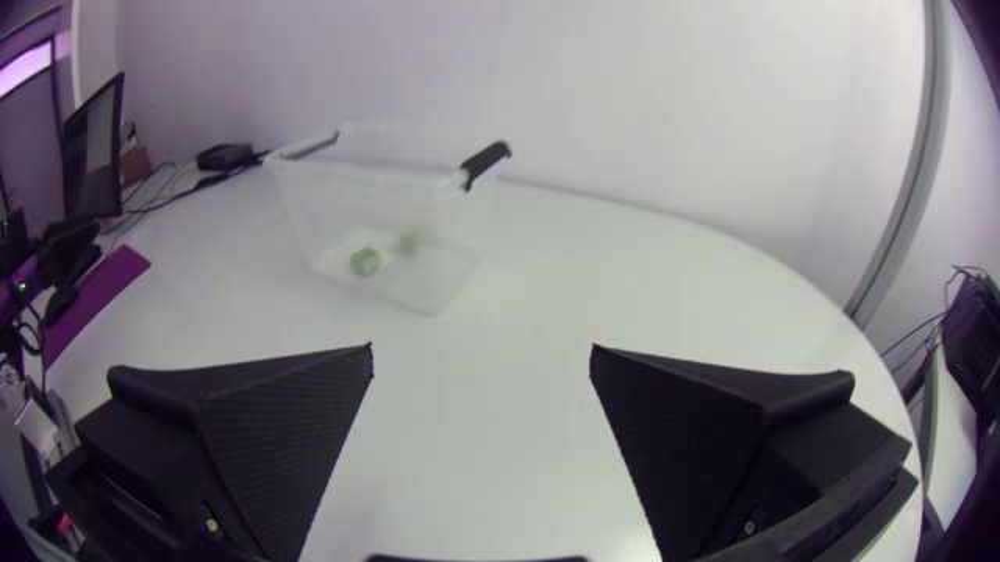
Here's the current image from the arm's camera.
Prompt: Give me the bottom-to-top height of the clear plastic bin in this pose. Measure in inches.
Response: 7.1 inches

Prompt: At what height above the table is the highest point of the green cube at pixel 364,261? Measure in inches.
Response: 2.6 inches

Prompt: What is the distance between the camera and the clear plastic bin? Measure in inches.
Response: 13.6 inches

